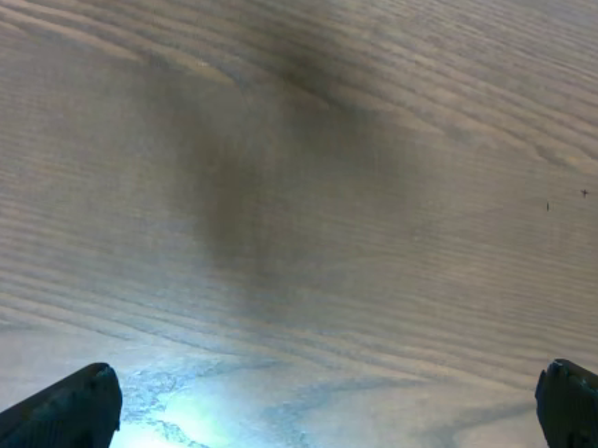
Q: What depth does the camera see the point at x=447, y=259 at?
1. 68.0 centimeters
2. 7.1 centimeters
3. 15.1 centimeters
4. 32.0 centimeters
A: 4.
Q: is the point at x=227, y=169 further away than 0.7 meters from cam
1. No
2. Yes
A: 1.
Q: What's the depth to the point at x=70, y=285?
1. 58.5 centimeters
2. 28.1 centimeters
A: 2.
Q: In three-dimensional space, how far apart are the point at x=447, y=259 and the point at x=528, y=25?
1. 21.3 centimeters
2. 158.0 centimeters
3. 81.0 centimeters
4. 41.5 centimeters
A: 1.
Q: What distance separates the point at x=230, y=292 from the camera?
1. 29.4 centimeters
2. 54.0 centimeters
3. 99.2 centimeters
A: 1.
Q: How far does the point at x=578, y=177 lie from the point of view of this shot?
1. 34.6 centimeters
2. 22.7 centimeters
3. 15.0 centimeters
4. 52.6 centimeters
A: 1.
